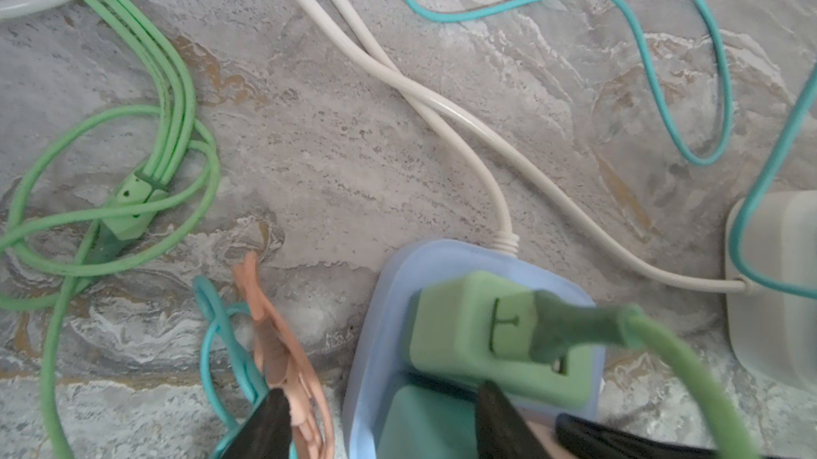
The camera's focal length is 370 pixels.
### Along the gripper's pointing direction, would the white socket block at (781, 331) lie beyond a 0.12 m advance? True or false?
false

### Is the white socket block at (781, 331) on the left or right of the gripper as seen in the photo?
right

### how far is the light-blue socket block at (365, 370) in front of gripper along the direction its pointing
Answer in m. Number only.
0.025

